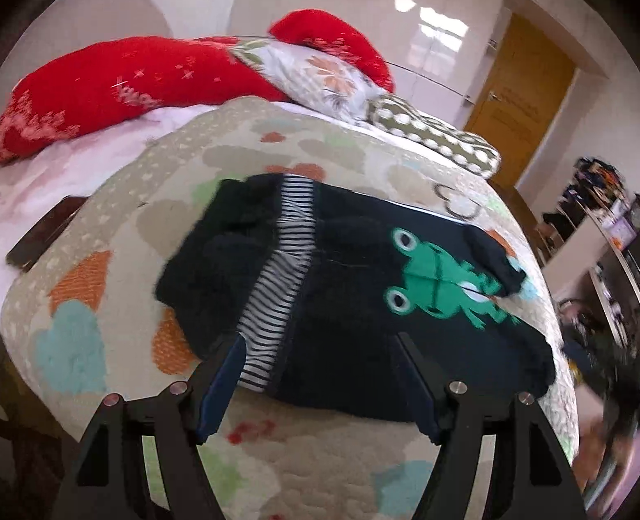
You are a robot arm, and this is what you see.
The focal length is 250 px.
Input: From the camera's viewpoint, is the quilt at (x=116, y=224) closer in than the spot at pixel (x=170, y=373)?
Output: No.
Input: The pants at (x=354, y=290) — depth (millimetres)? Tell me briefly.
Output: The estimated depth of the pants at (x=354, y=290) from the camera is 239 mm.
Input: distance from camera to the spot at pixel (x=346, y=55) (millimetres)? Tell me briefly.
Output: The spot at pixel (x=346, y=55) has a depth from the camera of 662 mm.
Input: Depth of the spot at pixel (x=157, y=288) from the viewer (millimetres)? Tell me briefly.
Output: The range from the camera to the spot at pixel (x=157, y=288) is 171 mm.
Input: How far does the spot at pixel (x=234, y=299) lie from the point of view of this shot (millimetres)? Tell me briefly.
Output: The range from the camera to the spot at pixel (x=234, y=299) is 189 mm.
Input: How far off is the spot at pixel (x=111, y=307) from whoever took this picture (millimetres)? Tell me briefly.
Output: From the viewpoint of this photo, the spot at pixel (x=111, y=307) is 170 mm away.
